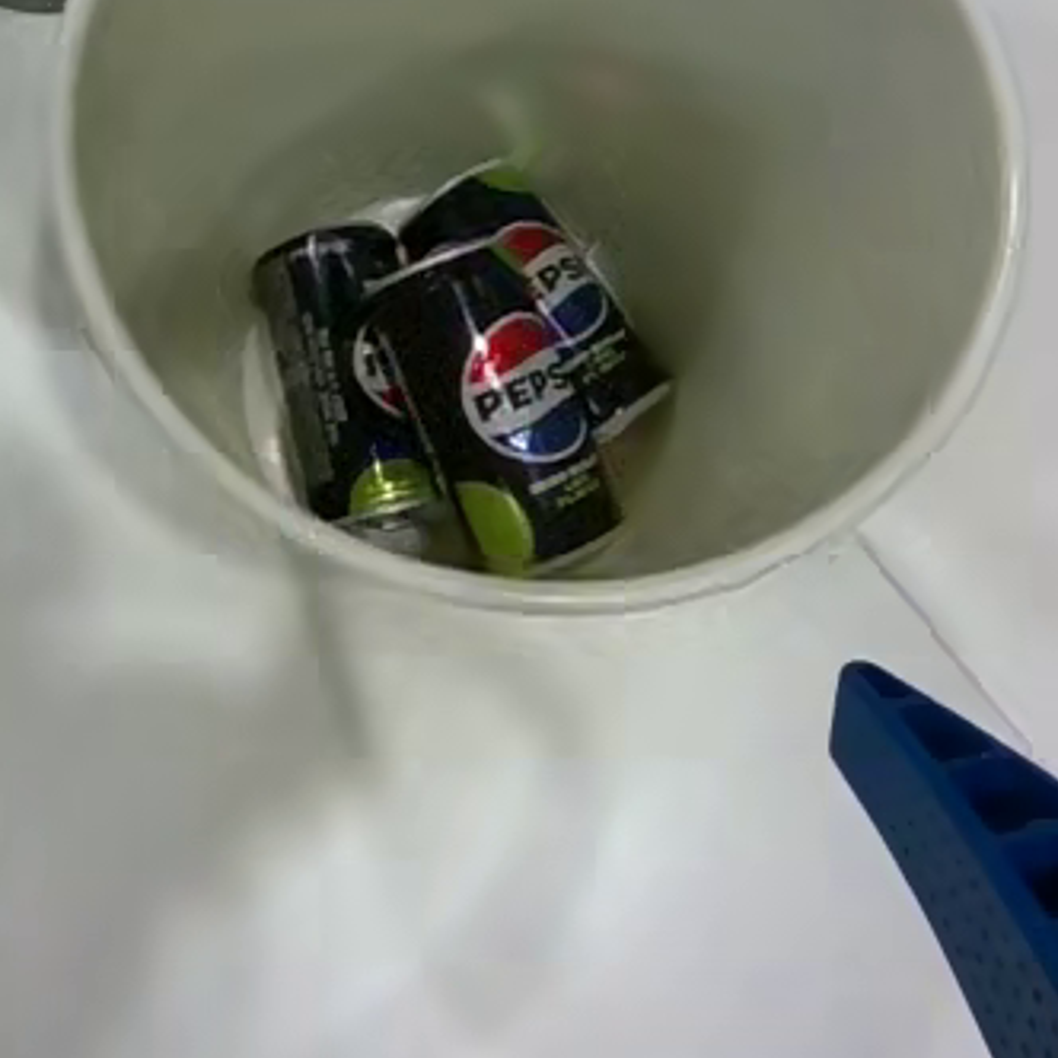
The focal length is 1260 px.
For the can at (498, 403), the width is 5.1 centimeters.
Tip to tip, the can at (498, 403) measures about 10.2 centimeters.
